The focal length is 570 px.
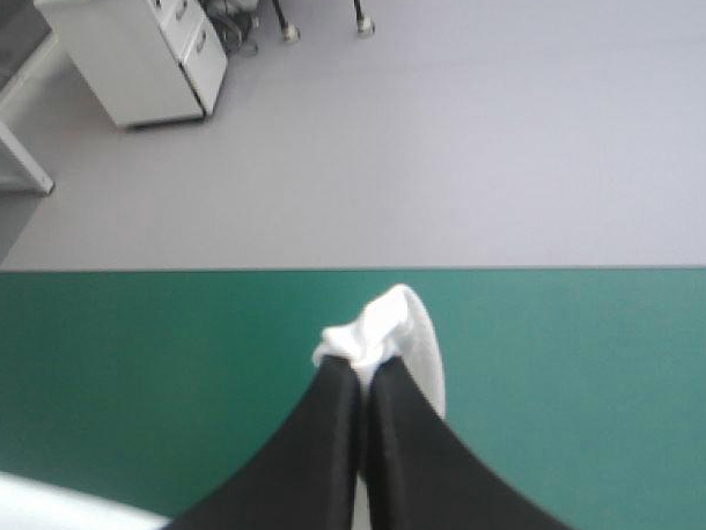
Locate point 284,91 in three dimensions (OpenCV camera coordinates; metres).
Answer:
(-0.273, -0.687, 2.243)

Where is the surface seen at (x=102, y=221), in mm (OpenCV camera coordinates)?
(-872, -152, 2003)

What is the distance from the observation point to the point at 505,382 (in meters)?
0.548

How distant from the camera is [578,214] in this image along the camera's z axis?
1.567m

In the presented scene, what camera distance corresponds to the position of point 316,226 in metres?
1.753

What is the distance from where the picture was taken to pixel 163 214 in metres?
1.958

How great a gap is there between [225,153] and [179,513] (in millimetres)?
1701

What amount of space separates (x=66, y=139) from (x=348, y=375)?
2.611m

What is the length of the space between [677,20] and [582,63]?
39.4 cm

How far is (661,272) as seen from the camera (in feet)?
1.933

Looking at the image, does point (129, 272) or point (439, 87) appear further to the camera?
point (439, 87)

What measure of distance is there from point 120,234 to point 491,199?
1.225 m

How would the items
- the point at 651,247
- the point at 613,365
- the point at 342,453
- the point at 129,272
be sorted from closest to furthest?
the point at 342,453, the point at 613,365, the point at 129,272, the point at 651,247

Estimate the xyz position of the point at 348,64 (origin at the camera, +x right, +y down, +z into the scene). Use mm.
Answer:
(-16, -806, 2261)

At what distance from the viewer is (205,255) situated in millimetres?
1791

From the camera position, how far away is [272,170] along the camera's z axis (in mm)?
1964

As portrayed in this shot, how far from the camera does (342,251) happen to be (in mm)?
1661

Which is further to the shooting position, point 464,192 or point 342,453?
point 464,192

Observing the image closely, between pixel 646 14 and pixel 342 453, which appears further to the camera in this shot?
pixel 646 14

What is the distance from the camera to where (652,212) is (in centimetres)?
151.9

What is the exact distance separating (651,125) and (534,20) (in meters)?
0.726

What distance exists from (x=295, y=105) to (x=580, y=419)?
1.868 meters

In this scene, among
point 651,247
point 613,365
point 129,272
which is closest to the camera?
point 613,365
